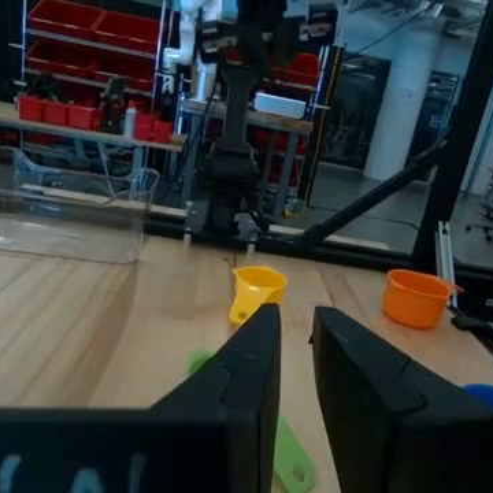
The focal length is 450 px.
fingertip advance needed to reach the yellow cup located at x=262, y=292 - 38.6 cm
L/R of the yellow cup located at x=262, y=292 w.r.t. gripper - Left
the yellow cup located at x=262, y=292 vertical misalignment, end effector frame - 17.1 cm down
